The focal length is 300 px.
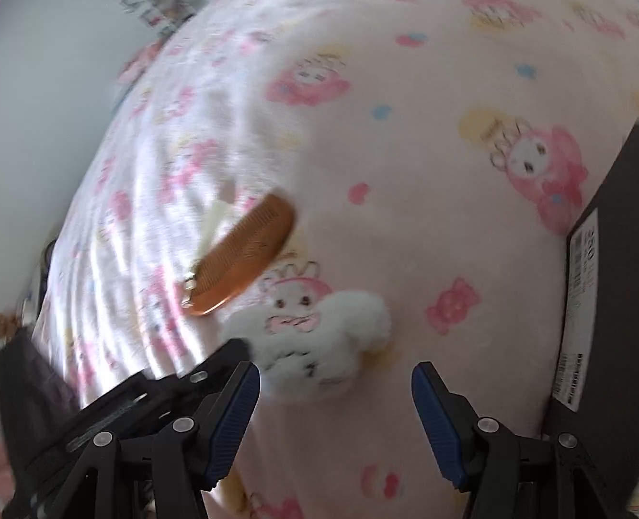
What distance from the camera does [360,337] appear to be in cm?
14.9

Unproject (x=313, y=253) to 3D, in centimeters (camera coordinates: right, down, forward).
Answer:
(-0.4, -0.4, 20.2)

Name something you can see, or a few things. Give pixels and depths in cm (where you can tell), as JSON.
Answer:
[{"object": "white fluffy plush", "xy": [320, 345], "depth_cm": 14.4}, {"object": "black box", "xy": [626, 268]}, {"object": "brown wooden comb", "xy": [243, 259], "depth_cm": 22.7}]

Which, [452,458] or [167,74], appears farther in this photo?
[167,74]

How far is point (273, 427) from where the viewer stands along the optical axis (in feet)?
0.572

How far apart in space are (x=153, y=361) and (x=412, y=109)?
0.315m

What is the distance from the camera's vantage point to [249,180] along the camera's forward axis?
0.247m

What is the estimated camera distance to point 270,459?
0.547ft

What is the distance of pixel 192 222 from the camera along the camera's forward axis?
26.2 centimetres

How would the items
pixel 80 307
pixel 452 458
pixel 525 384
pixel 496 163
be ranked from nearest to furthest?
pixel 452 458
pixel 525 384
pixel 496 163
pixel 80 307

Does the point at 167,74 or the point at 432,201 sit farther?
the point at 167,74

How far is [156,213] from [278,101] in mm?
175

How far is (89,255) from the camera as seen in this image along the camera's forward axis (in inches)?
13.65

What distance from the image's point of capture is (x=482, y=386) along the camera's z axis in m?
0.130

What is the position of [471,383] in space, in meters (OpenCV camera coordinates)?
(0.081, 0.065, 0.133)

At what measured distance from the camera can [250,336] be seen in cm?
15.6

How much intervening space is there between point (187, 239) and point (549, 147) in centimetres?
30.6

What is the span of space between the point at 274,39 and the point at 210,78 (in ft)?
0.365
